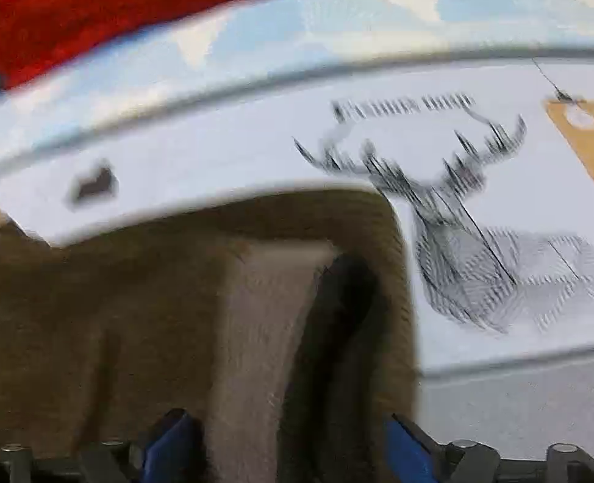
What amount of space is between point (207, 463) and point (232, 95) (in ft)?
1.383

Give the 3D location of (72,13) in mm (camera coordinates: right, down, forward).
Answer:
(-374, -406, 646)

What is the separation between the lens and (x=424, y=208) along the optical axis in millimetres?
322

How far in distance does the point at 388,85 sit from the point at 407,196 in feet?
0.555

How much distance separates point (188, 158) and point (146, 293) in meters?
0.230

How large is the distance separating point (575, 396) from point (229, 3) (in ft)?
2.332

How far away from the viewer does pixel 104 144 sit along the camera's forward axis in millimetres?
494

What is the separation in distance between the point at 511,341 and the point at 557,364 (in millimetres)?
31

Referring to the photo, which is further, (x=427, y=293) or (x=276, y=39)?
(x=276, y=39)

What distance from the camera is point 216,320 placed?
19.0 centimetres

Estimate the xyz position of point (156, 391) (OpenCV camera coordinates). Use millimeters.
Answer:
(-63, 65, 189)

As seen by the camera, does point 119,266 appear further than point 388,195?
No

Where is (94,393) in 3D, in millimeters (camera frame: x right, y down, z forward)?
(-102, 73, 203)

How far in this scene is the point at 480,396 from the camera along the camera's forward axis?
0.221m

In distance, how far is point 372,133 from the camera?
0.393m

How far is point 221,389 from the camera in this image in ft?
0.551

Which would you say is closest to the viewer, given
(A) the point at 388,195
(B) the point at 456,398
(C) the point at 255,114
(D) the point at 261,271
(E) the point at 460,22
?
(D) the point at 261,271

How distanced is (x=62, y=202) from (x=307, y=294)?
363 millimetres

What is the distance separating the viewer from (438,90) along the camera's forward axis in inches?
16.60

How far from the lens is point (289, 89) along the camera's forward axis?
472 millimetres

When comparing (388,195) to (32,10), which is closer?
(388,195)

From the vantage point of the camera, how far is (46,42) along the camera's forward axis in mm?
683

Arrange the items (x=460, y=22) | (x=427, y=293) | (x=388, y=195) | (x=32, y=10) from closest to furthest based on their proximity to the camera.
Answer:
1. (x=427, y=293)
2. (x=388, y=195)
3. (x=460, y=22)
4. (x=32, y=10)
